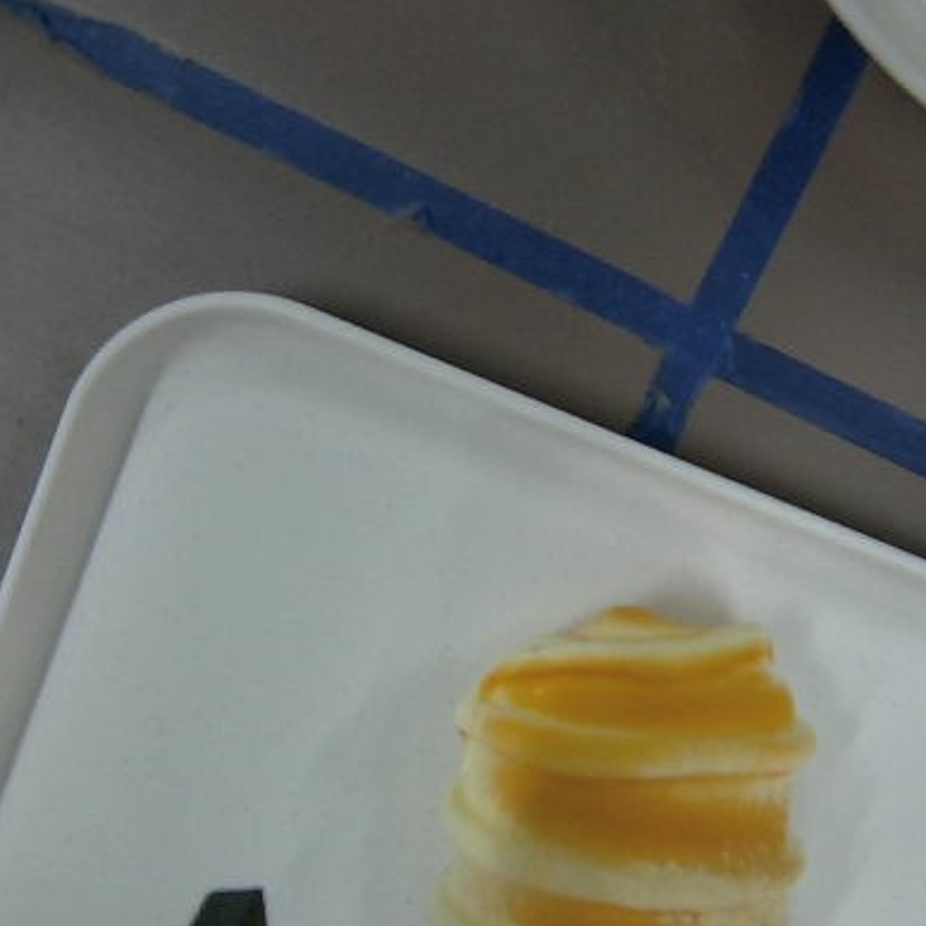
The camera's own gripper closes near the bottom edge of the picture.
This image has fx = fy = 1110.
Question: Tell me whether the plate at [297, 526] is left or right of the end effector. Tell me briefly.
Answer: Confirmed: left.

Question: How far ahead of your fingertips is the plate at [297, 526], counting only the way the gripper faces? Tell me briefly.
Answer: 6.6 cm more.

